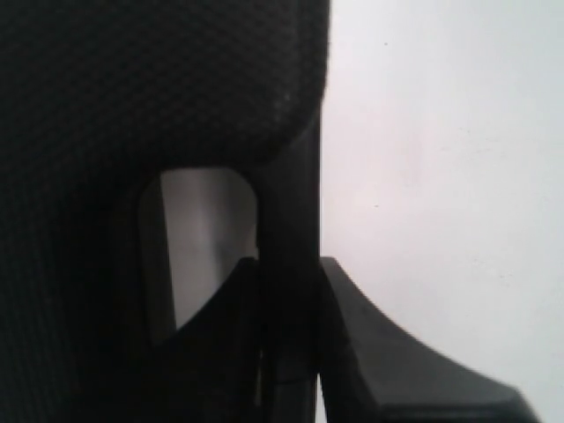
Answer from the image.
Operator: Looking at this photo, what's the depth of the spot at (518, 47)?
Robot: 14.3 centimetres
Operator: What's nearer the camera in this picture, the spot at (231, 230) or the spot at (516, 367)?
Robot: the spot at (231, 230)
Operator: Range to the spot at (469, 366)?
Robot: 18.7 centimetres
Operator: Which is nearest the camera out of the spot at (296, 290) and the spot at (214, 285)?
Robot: the spot at (296, 290)
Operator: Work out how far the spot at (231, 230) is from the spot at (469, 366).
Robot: 12.1 centimetres
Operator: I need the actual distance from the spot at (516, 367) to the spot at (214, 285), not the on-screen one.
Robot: 13.9 centimetres
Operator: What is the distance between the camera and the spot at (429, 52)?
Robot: 13.9 centimetres
